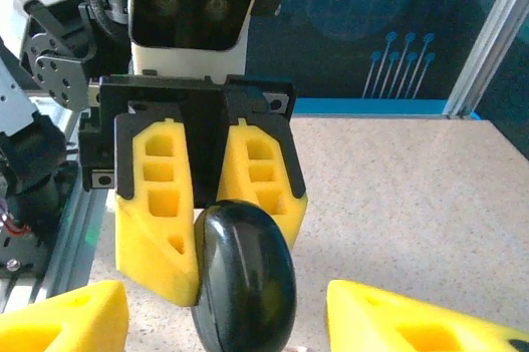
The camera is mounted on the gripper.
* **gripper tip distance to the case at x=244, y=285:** 9 millimetres.
